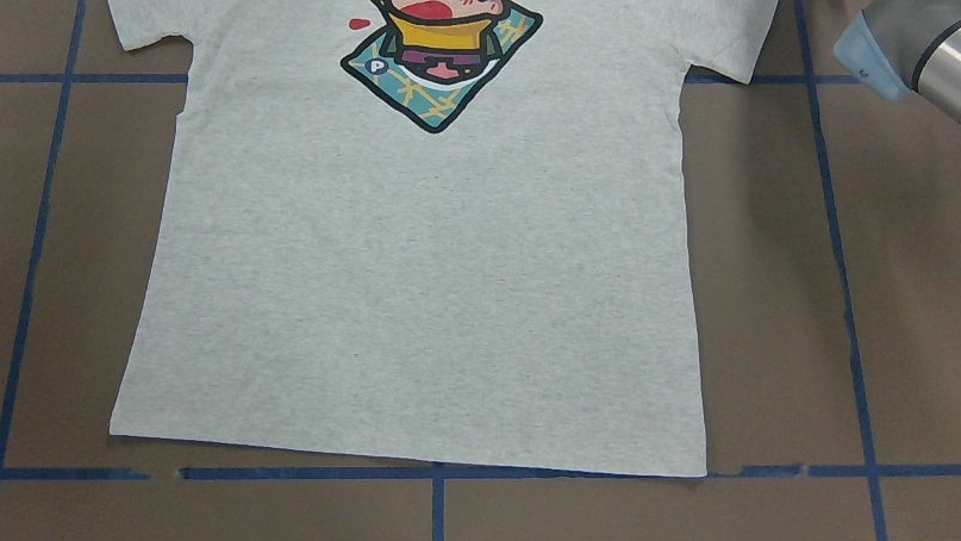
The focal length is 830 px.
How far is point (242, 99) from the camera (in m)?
0.886
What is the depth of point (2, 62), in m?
0.900
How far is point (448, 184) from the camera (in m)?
0.852
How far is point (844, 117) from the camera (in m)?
0.891
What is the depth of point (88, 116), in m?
0.882
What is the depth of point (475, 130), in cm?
87.2
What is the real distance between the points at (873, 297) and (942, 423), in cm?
12.8
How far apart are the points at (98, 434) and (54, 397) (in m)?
0.058
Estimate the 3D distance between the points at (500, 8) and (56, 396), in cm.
59.7
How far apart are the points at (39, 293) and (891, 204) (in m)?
0.859
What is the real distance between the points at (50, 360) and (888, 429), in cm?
79.1
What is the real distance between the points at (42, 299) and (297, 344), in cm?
25.6
